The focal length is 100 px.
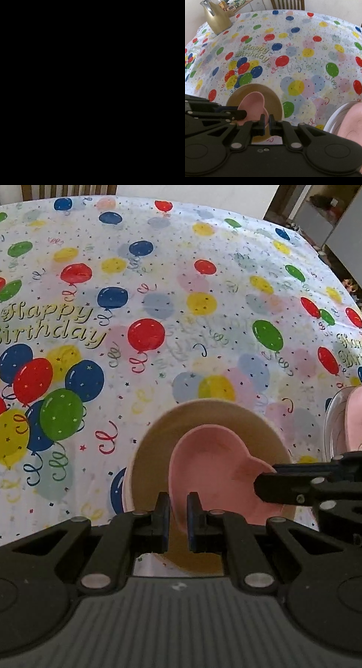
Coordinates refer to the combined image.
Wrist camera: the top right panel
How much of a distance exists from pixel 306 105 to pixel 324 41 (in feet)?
0.88

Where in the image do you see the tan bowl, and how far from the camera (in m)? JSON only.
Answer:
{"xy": [274, 100], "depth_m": 0.175}

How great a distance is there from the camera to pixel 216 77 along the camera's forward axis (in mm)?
358

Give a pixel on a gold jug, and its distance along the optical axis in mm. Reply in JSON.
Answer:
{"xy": [217, 19], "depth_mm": 441}

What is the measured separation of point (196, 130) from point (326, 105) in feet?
0.89

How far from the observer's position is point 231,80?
334 mm

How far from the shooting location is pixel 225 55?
408mm

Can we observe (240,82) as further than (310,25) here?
No

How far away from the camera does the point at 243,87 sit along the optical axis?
19.2cm

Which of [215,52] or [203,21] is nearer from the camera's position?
[215,52]

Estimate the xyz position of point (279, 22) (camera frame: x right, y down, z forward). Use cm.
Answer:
(3.8, -34.1, 44.1)

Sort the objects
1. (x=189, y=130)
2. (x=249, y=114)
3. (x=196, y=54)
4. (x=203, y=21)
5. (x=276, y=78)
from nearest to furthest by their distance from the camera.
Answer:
1. (x=189, y=130)
2. (x=249, y=114)
3. (x=276, y=78)
4. (x=196, y=54)
5. (x=203, y=21)

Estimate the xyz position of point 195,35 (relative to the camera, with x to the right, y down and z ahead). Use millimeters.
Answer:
(-644, -465, 577)

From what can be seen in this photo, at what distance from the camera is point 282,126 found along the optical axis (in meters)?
0.09

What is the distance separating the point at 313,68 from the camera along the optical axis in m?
0.29

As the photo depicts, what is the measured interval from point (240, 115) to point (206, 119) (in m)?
0.07

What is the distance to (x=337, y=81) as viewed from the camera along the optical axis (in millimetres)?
257

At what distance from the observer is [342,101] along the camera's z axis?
231mm

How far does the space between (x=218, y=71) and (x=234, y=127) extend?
36.2cm
